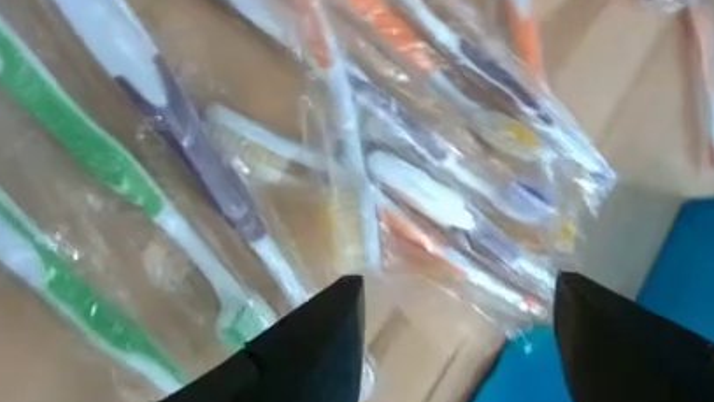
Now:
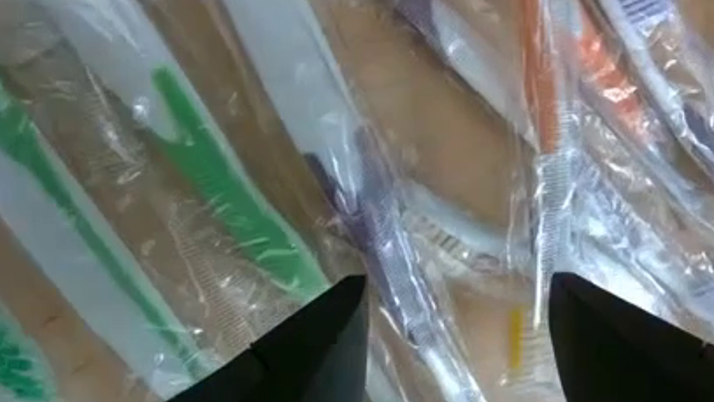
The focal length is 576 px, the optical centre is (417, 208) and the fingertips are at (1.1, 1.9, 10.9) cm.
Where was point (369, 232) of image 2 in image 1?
[176, 137]
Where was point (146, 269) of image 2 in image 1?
out of view
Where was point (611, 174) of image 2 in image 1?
[398, 95]
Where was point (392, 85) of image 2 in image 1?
[186, 26]
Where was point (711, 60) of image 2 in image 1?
[477, 4]
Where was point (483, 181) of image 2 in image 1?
[278, 101]
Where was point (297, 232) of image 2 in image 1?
[119, 143]
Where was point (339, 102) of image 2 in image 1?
[136, 36]
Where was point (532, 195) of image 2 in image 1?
[317, 107]
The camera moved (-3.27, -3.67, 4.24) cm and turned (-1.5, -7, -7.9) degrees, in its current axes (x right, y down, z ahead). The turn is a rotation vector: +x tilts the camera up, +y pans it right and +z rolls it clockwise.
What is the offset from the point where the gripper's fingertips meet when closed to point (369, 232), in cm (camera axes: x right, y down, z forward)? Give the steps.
In image 1: (176, 137)
Lens distortion: small
With the camera's turn undone = (176, 137) rotated by (1.5, 7, 7.9) degrees = (266, 98)
Shift in y = 98 - 232 = -134 px
Pixels from centre = 98 - 208 = -110 px
Depth = (focal length * move down - pixels from centre * move ahead) / shift = (576 * (-3.67) - (-110) * 4.24) / (-134) = (-2113.92 - (-466.4)) / (-134) = -1647.52 / (-134) = 12.3 cm
Right of the camera = (x - centre x) * depth / focal length = (369 - 417) * 12.3 / 576 = -1.0 cm
Down from the camera = (y - centre y) * depth / focal length = (232 - 208) * 12.3 / 576 = 0.5 cm
From the fingertips = (right, down, depth) - fingertips = (-1.0, 0.5, 12.3) - (1.1, 1.9, 10.9) = (-2.1, -1.4, 1.4) cm
Would closing now pinch that exact spot? no
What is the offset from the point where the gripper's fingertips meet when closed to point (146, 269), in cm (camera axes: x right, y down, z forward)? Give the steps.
In image 1: out of view, so can't triangulate
Depth by eye: about 10.6 cm
Right of the camera = (x - centre x) * depth / focal length = (146 - 417) * 10.6 / 576 = -5.0 cm
Down from the camera = (y - centre y) * depth / focal length = (269 - 208) * 10.6 / 576 = 1.1 cm
From the fingertips = (right, down, depth) - fingertips = (-5.0, 1.1, 10.6) - (1.1, 1.9, 10.9) = (-6.1, -0.8, -0.3) cm
Would closing now pinch that exact spot? no
